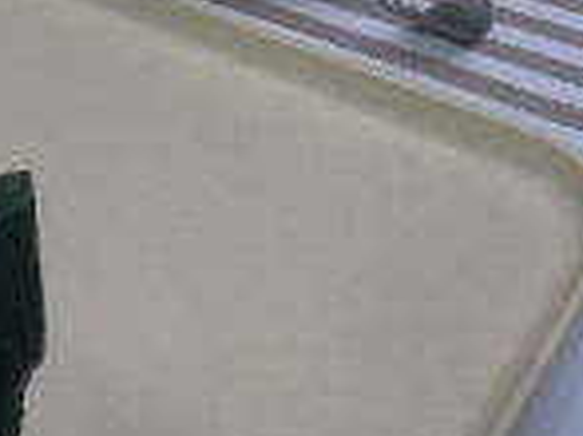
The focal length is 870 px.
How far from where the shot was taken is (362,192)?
0.228 meters

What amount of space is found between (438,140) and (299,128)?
0.130 feet

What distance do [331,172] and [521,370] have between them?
79 mm

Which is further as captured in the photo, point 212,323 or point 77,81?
point 77,81

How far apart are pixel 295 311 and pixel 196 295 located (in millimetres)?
24

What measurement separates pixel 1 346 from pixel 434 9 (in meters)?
0.243

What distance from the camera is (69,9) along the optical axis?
11.78 inches

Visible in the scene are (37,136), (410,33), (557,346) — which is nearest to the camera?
(557,346)

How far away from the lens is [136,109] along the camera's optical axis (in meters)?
0.257

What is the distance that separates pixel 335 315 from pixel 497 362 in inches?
1.48

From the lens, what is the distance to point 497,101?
0.263 m

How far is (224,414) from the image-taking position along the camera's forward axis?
180 mm

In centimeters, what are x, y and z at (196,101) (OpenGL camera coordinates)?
(-2.8, 3.5, -25.8)

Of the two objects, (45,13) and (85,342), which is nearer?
(85,342)

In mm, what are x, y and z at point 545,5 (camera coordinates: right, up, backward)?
(92, 77, -307)

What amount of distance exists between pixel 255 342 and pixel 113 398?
33 mm

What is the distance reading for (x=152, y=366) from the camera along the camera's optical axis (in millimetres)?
189

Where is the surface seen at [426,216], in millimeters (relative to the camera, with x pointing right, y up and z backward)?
(35, 1, -221)

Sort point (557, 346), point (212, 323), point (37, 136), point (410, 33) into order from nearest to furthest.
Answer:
point (557, 346)
point (212, 323)
point (37, 136)
point (410, 33)

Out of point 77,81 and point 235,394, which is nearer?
point 235,394

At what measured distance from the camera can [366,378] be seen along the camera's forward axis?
0.185 metres

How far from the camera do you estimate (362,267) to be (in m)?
0.209

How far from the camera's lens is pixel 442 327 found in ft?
0.641
